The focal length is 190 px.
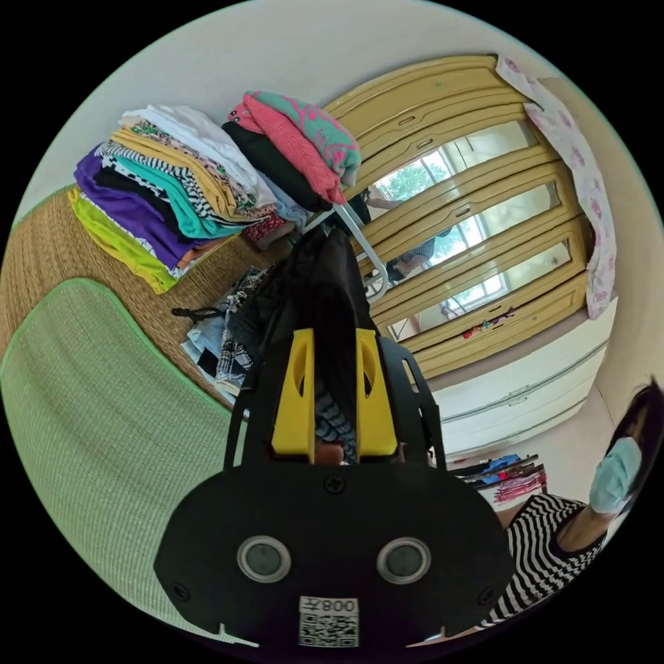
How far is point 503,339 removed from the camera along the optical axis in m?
1.20

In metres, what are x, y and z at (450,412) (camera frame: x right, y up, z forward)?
(1.236, -0.785, 1.828)

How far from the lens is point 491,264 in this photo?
914 mm

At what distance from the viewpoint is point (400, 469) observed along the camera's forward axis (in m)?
0.05

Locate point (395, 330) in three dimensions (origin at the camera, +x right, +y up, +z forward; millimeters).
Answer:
(449, 70, 1456)

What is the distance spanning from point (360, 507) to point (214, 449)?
12.97 inches

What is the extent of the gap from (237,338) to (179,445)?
206 mm

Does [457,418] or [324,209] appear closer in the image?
[324,209]

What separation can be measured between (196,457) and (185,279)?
0.35 metres

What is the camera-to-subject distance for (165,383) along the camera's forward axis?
240 millimetres

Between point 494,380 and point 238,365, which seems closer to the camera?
point 238,365

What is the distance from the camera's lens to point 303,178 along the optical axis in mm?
466

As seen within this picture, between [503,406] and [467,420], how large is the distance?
434 millimetres

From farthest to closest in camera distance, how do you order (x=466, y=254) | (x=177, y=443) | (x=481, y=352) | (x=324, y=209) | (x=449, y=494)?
(x=481, y=352)
(x=466, y=254)
(x=324, y=209)
(x=177, y=443)
(x=449, y=494)

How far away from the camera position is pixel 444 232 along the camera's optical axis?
0.92 metres

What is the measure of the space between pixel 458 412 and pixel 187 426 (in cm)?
229.9

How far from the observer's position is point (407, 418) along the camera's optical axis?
7.2 centimetres

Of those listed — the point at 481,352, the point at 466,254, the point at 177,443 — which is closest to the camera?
the point at 177,443

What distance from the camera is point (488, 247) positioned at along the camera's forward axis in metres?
0.86

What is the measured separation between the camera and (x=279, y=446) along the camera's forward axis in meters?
0.06

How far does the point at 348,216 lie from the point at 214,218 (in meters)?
0.69

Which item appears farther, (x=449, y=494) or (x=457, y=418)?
(x=457, y=418)

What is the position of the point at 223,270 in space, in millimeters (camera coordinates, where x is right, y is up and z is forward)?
(-300, 182, 446)
